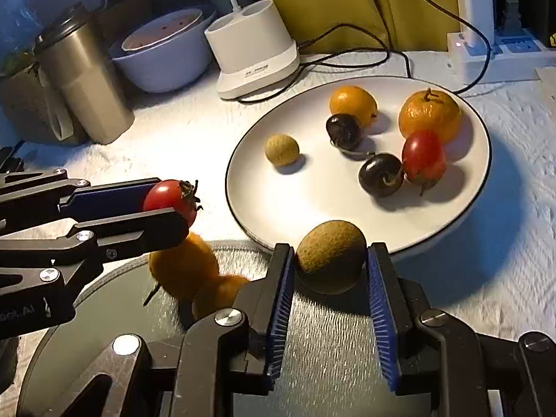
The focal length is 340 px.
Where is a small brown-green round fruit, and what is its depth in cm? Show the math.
Position in the image: (332, 252)
Edges: (331, 220), (331, 294)
Size in the image = 294 - 220 = 74 px
True size ~ 2.7 cm
Distance from the camera = focal length * true size / size in the image = 340 * 2.7 / 74 = 12.4 cm
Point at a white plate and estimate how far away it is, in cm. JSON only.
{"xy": [276, 206], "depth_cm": 23.1}
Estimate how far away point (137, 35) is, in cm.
41.3
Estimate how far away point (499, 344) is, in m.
0.067
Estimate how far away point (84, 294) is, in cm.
20.2
